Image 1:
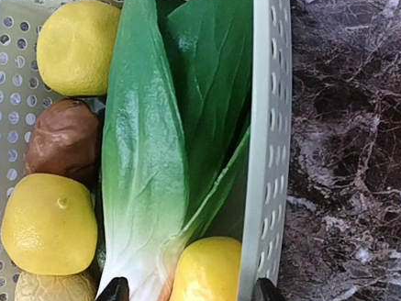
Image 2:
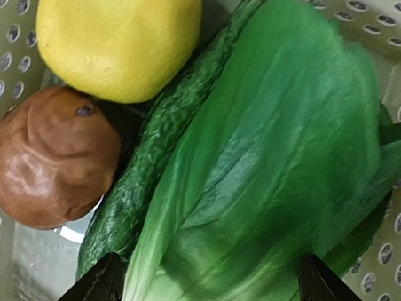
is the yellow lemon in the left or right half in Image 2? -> Left.
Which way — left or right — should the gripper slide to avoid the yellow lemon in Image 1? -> Right.
